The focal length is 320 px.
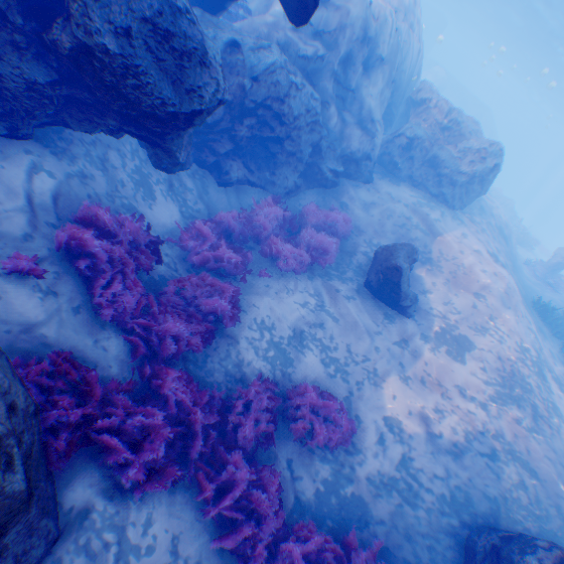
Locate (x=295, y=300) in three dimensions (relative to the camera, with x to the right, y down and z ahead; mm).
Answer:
(362, 507, 8470)

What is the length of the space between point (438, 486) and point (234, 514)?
14.4ft

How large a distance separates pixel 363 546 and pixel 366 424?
219cm

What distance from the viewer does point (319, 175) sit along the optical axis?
11377mm

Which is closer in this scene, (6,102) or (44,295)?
(44,295)

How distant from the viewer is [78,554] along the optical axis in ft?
10.9

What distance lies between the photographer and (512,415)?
305 inches

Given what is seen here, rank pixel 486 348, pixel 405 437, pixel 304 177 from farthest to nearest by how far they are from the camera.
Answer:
pixel 304 177 → pixel 486 348 → pixel 405 437

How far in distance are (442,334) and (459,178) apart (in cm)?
746

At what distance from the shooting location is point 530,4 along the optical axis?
28.8m

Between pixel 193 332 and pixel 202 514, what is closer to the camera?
pixel 202 514

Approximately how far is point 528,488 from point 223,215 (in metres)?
9.60

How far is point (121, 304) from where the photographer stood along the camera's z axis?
5.23 m

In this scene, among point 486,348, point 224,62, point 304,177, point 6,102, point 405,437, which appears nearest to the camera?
point 6,102

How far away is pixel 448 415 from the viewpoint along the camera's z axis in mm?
7331

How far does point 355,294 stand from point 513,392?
4802 millimetres

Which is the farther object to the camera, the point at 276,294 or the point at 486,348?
the point at 486,348

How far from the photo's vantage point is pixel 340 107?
11.8m

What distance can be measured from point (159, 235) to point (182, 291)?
4.86 feet

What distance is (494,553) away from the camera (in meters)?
5.19

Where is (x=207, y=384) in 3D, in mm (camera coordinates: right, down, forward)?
(-1442, 1990, 6037)

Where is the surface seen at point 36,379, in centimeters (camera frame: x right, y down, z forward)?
(-281, 113, 359)

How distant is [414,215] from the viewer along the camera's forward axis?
12100 mm
